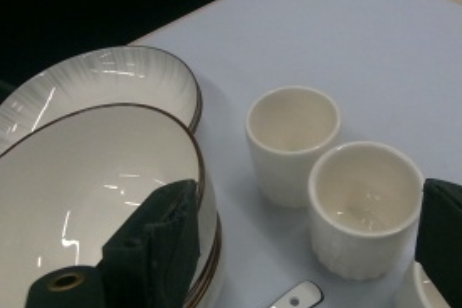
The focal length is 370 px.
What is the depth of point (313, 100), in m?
0.251
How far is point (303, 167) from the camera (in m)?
0.227
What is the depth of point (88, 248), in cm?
20.3
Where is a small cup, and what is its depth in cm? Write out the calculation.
Position in the image: (294, 115)
Edges: (262, 192), (309, 87)
Span in the image = √((309 − 262)² + (192 − 87)²) = 115 px
Actual span ≈ 8.0 cm
Distance = focal length × actual span / span in the image = 370 × 8.0 / 115 = 25.7 cm
